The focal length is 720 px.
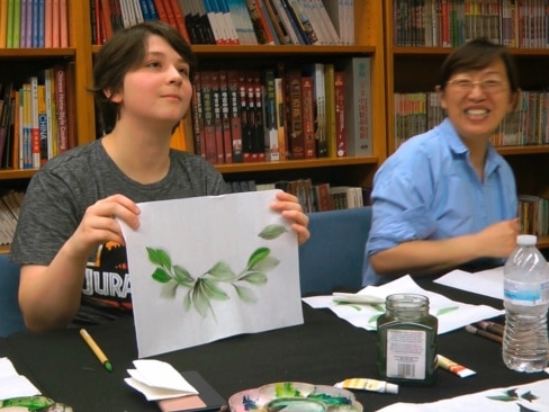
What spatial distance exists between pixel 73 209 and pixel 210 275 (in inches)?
15.9

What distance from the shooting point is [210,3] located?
2.47 metres

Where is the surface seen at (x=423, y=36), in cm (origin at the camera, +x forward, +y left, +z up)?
(284, -58, 66)

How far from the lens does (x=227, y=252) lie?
1.14 meters

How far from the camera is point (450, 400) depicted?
2.91 ft

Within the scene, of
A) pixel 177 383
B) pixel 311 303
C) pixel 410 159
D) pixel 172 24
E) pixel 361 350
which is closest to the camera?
pixel 177 383

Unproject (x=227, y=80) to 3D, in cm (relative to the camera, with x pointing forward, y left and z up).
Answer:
(250, 16, 43)

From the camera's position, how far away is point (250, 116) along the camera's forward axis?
2530 millimetres

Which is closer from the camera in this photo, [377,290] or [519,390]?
[519,390]

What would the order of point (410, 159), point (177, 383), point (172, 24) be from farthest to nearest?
point (172, 24), point (410, 159), point (177, 383)

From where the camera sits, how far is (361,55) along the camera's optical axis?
2.72 m

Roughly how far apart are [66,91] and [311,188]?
3.09 ft

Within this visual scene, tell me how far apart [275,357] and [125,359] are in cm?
22

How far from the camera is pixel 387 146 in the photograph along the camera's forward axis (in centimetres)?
272

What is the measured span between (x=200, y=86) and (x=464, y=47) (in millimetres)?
976

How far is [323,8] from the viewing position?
8.77 ft

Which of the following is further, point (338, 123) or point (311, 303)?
point (338, 123)

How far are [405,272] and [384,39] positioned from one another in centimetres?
129

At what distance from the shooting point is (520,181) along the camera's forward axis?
3.50 m

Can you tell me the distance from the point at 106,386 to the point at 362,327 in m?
0.44

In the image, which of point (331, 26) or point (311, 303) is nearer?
point (311, 303)

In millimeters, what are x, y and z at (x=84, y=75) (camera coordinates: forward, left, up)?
(2243, 595, 408)

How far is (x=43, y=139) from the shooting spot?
2269 mm
